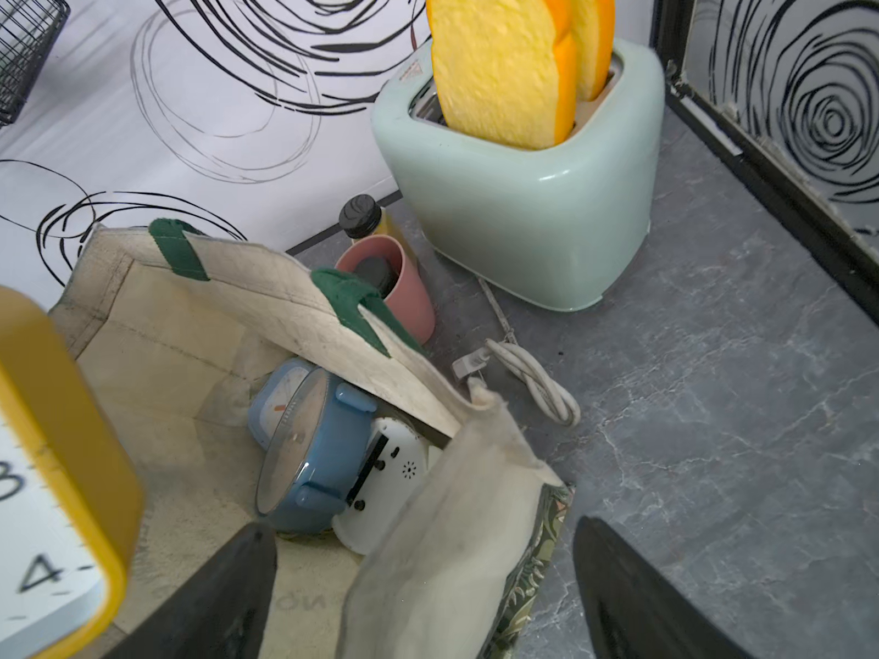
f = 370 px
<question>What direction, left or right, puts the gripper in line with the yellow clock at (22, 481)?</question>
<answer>Left.</answer>
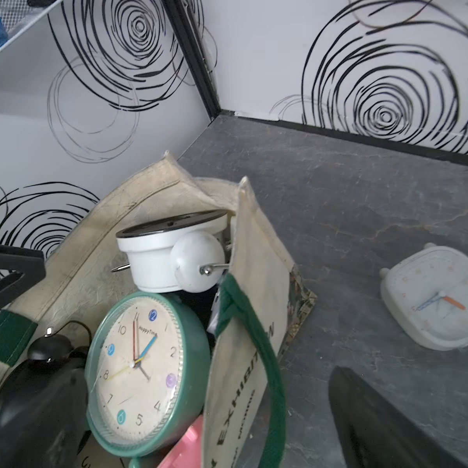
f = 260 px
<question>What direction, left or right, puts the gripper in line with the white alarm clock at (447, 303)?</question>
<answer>Right.</answer>
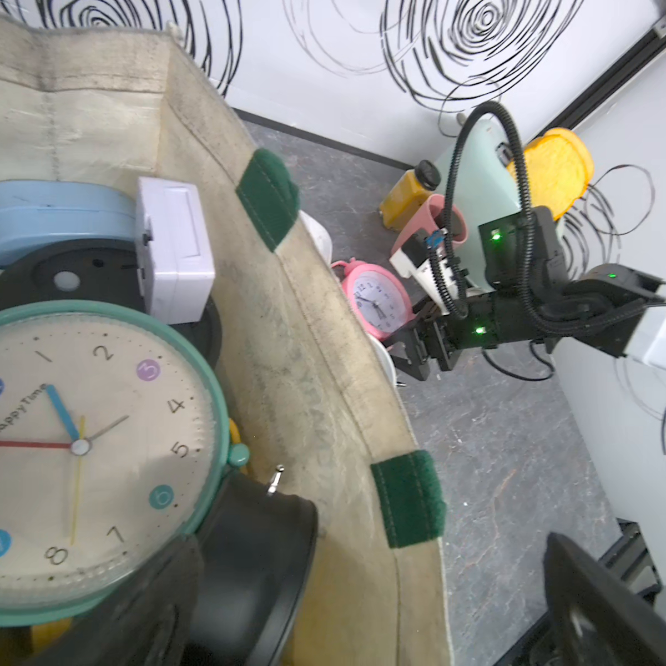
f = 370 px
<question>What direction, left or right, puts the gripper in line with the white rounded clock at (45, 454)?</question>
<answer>Left.</answer>
